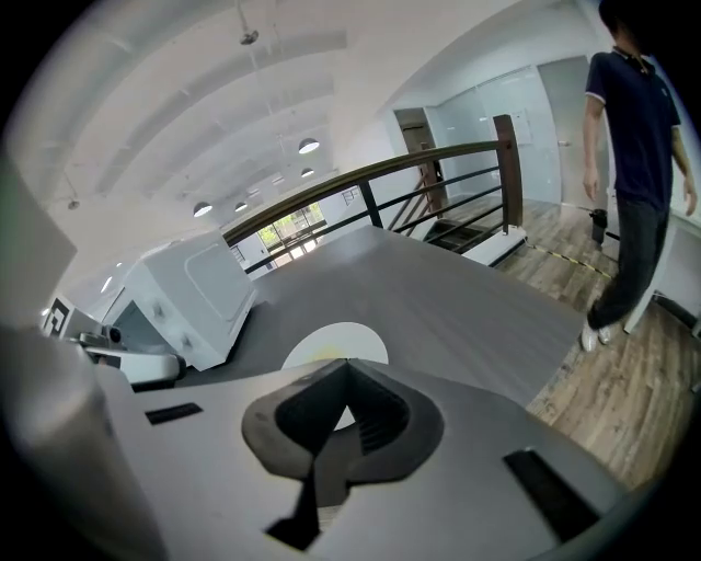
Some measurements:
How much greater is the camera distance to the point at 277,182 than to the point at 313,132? approx. 1.70 meters
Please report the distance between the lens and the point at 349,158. approx. 4.85 meters
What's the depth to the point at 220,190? approx. 4.98 meters
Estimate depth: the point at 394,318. approx. 0.25 meters
